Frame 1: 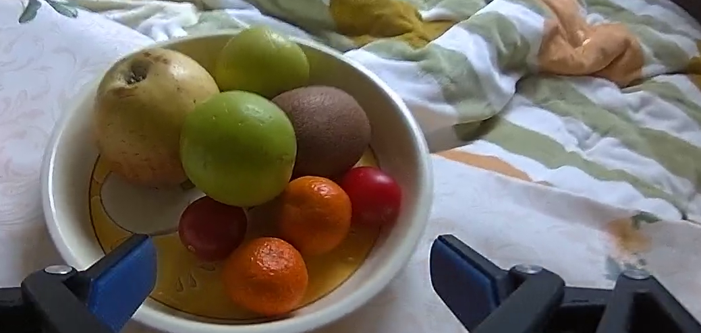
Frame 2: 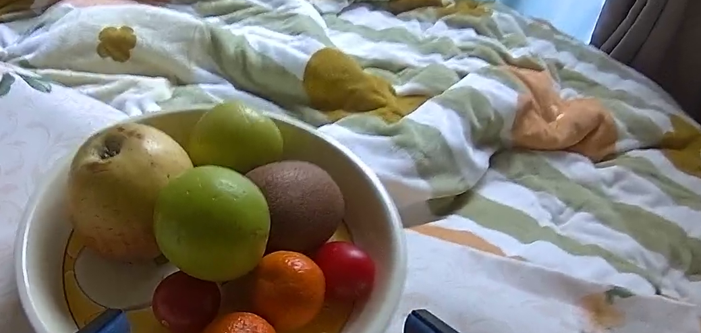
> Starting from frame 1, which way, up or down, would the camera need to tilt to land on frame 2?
up
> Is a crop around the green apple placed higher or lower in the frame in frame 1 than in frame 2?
higher
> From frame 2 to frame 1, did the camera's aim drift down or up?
down
